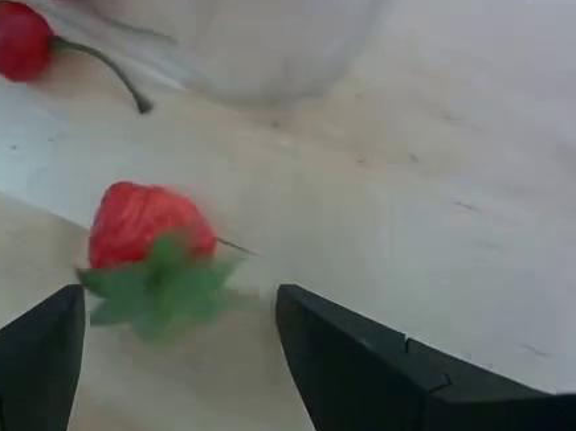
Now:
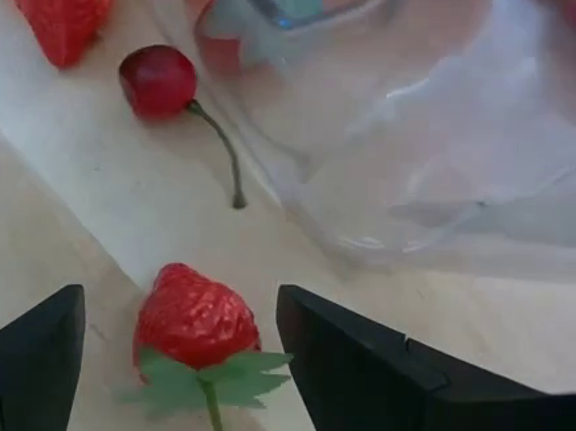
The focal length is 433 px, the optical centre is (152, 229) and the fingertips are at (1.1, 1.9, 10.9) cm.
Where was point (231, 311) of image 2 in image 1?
[163, 205]
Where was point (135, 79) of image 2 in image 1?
out of view
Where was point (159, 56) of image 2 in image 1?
out of view
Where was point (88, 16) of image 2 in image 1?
out of view
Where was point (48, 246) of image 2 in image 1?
[6, 235]
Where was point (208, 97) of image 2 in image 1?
[66, 23]
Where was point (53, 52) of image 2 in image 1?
out of view
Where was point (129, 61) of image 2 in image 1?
out of view
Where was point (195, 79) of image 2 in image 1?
[41, 17]
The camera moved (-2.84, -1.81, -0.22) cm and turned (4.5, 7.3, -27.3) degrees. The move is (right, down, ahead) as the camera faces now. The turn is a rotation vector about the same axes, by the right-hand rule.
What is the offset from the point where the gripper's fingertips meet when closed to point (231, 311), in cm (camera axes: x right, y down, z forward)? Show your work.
In image 1: (163, 205)
Lens distortion: small
Without the rotation = (163, 205) rotated by (-4.5, -7.3, 27.3) degrees = (112, 233)
Parallax in x = 112 - 231 = -119 px
Pixels from centre = 112 - 152 = -40 px
Depth = (focal length · move right - pixels from centre · move ahead) / parallax = (433 · (-2.84) - (-40) · (-0.22)) / (-119) = (-1229.72 - 8.8) / (-119) = -1238.52 / (-119) = 10.4 cm
Right of the camera = (x - centre x) · depth / focal length = (231 - 152) · 10.4 / 433 = 1.9 cm
Down from the camera = (y - centre y) · depth / focal length = (311 - 229) · 10.4 / 433 = 2.0 cm
From the fingertips = (right, down, depth) - fingertips = (1.9, 2.0, 10.4) - (1.1, 1.9, 10.9) = (0.8, 0.1, -0.5) cm
If I closed now, would that point be between the fingertips? yes
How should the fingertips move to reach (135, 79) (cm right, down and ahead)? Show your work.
In image 1: out of view, so can't triangulate
Depth by eye ≈ 11.8 cm
Right of the camera = (x - centre x) · depth / focal length = (135 - 152) · 11.8 / 433 = -0.5 cm
Down from the camera = (y - centre y) · depth / focal length = (79 - 229) · 11.8 / 433 = -4.1 cm
From the fingertips = (right, down, depth) - fingertips = (-0.5, -4.1, 11.8) - (1.1, 1.9, 10.9) = (-1.6, -6.0, 0.9) cm
If I closed now, would that point be between the fingertips? no
